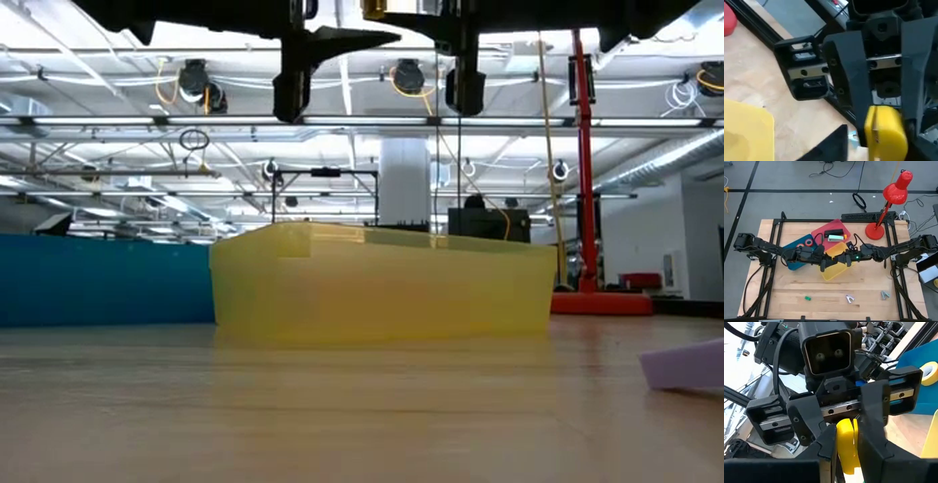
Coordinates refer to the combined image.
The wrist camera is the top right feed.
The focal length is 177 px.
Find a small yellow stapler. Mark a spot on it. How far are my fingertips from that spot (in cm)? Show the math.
Where the fingertips would meet: at (869, 130), depth: about 11.0 cm
Small yellow stapler: at (884, 142), depth: about 7.7 cm
Forward = object depth - fingertip depth = 7.7 - 11.0 = -3.3 cm
Right of the fingertips: about 0.4 cm
Down from the fingertips: about -0.1 cm
Straight-line distance = sqrt(forward^2 + right^2 + down^2) = sqrt((-3.3)^2 + 0.4^2 + (-0.1)^2) = 3.3 cm
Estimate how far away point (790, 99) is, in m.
0.441
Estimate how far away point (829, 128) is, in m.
0.488
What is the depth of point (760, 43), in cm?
48.9
